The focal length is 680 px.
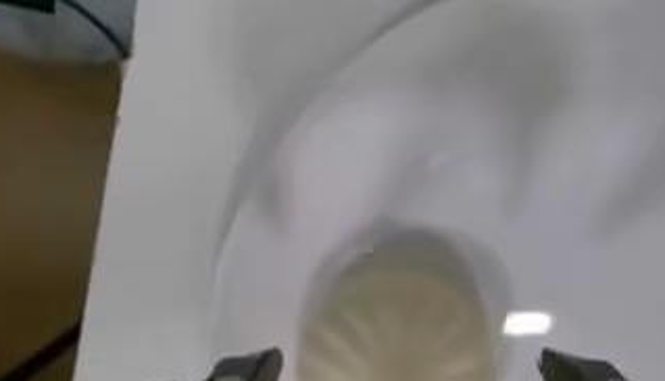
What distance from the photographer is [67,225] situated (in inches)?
43.38

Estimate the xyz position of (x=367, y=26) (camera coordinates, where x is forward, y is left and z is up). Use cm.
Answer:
(28.2, -1.5, 6.8)

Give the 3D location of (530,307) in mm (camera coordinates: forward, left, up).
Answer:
(277, -83, -48)

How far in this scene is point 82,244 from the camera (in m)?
1.101

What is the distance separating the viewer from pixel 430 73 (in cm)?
26.0

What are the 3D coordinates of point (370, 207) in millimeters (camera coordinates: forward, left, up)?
(276, -16, -7)

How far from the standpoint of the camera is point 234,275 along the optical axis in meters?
0.271

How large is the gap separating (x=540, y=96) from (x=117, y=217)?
0.603ft

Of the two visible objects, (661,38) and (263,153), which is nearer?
(661,38)

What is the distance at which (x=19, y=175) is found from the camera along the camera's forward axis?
43.57 inches

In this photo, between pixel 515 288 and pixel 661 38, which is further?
pixel 515 288

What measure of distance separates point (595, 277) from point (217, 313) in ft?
0.504

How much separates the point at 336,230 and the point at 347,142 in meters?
0.036

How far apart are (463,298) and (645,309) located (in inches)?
2.99

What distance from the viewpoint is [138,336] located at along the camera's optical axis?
0.988ft

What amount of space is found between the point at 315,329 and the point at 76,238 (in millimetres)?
915

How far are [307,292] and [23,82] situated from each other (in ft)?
3.161

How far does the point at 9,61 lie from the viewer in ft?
3.596

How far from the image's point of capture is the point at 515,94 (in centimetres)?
26.4

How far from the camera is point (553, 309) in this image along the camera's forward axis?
0.276 metres

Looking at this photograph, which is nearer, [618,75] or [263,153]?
[618,75]
